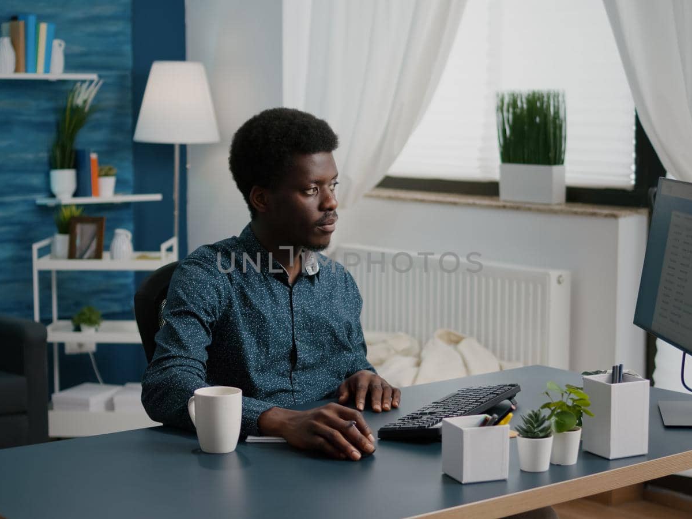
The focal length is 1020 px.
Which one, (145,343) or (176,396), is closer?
(176,396)

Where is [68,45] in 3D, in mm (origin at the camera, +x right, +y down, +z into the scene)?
(-1294, -999, 4764)

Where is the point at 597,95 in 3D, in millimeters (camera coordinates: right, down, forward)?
(927, -604, 3758)

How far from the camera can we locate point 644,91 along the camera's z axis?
322 centimetres

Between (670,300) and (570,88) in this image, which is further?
(570,88)

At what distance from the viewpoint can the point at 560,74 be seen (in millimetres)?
3872

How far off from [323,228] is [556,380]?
64 cm

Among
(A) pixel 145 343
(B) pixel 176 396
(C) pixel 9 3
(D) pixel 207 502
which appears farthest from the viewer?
(C) pixel 9 3

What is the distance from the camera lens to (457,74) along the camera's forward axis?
4316 mm

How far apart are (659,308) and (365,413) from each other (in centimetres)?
63

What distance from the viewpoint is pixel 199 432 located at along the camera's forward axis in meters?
1.75

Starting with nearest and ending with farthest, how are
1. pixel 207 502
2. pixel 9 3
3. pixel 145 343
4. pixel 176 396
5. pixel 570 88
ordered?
pixel 207 502 < pixel 176 396 < pixel 145 343 < pixel 570 88 < pixel 9 3

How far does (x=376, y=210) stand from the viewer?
14.7 feet

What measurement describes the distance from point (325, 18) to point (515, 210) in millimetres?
1194

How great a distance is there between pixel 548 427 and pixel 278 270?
0.78 meters

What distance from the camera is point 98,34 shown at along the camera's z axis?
484 centimetres

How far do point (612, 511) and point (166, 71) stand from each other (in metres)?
2.63

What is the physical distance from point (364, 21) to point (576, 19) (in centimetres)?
86

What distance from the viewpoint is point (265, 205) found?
2.23 meters

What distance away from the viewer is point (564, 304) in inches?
145

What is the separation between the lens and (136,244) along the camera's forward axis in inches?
199

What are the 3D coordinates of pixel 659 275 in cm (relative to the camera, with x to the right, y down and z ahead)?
(63, 3, 206)

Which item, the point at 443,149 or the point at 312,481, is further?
the point at 443,149
